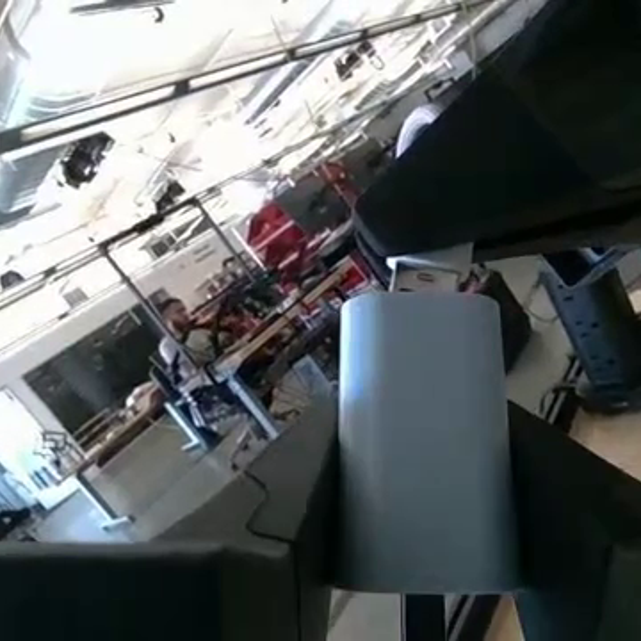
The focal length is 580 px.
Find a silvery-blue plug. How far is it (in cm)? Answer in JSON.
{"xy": [415, 419], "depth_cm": 8.4}
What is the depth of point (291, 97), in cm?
508.7
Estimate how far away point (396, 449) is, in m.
0.083
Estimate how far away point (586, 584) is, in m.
0.069
